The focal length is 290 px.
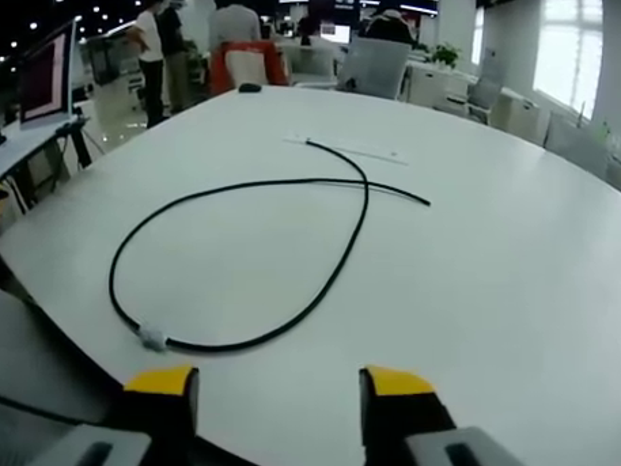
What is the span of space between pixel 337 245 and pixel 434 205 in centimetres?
20.5

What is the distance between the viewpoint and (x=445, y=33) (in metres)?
3.607

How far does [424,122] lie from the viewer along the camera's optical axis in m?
0.827

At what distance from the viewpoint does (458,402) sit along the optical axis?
209 millimetres

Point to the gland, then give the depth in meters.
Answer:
[154,341], 0.233 meters

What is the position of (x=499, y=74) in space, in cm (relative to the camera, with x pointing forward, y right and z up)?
(352.9, 329.3, 271.1)

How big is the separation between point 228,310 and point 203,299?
0.035m

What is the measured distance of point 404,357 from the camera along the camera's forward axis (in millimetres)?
250

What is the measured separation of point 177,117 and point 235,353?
2.817 feet

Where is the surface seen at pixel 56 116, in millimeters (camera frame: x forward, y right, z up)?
(422, -575, 284)

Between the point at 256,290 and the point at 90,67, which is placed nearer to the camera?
the point at 256,290

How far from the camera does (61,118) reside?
42.0 centimetres

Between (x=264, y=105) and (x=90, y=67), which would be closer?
(x=264, y=105)

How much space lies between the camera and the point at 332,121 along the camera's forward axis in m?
0.762

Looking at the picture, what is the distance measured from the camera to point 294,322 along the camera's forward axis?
0.903ft

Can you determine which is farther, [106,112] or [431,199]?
[106,112]

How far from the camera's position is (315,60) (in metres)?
2.183

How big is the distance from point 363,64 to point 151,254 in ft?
5.056
